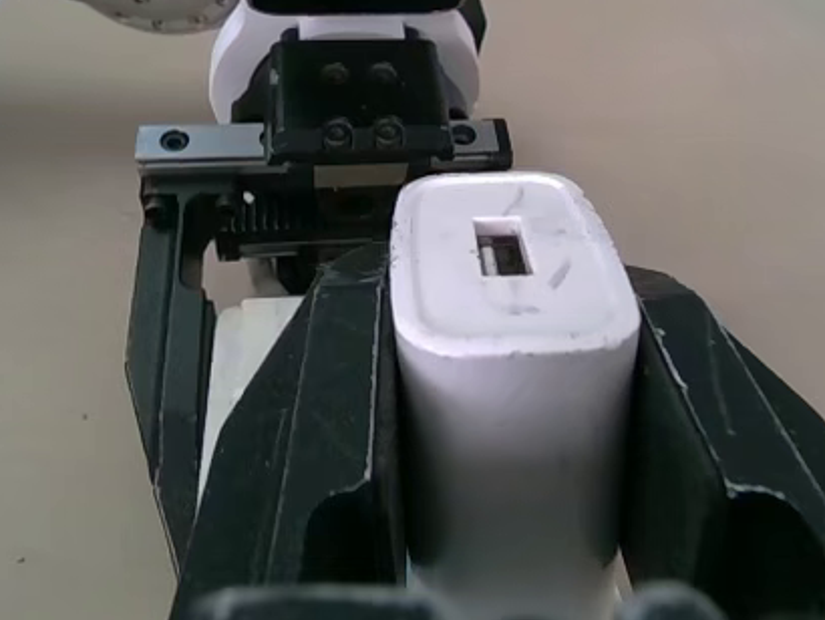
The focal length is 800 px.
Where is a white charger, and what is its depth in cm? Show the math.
Position in the image: (514, 306)
Edge pixels: (409, 418), (626, 415)
Size in the image = √((626 − 409)² + (418 − 415)²) = 217 px
Physical size ≈ 1.9 cm
Depth = focal length × physical size / size in the image = 800 × 1.9 / 217 = 7.0 cm
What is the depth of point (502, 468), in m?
0.071
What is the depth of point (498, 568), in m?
0.077
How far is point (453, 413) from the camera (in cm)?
6.9
